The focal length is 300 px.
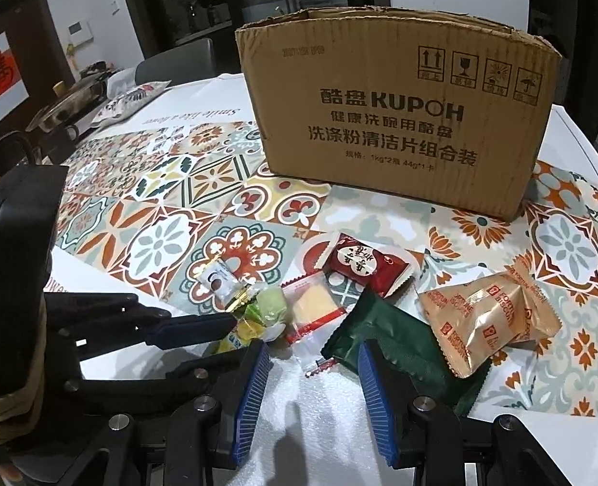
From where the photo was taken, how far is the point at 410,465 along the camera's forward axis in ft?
0.193

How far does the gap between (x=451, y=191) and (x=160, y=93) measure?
2.824 feet

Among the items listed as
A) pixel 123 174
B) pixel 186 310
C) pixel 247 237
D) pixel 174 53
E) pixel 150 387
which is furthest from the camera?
pixel 174 53

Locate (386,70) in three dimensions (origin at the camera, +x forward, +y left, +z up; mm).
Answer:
(167, -56, 116)

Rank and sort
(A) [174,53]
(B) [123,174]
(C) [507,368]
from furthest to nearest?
(A) [174,53] > (B) [123,174] > (C) [507,368]

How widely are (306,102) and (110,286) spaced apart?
0.240 metres

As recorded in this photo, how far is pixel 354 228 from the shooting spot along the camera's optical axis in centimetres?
23.3

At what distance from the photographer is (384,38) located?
15.0cm

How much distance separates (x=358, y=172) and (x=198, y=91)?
57.7 cm

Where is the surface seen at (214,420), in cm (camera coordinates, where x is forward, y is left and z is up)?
(7.4, 2.6, -5.2)

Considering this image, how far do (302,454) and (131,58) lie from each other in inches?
93.18

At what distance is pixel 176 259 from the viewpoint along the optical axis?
0.810 feet

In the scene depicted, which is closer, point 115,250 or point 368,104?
point 368,104

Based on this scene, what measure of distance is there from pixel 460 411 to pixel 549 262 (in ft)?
0.484

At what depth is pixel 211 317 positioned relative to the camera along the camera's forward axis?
0.173 m

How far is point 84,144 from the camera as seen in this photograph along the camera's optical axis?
2.087 feet

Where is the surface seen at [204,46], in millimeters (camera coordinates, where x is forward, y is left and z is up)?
(766, 308, 636)

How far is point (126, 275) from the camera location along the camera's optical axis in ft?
0.808

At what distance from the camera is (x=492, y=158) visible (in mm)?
176

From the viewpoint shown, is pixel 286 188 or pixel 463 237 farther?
pixel 286 188

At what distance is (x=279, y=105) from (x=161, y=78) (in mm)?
887

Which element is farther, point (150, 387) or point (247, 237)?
point (247, 237)

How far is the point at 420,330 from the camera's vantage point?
15.1 cm
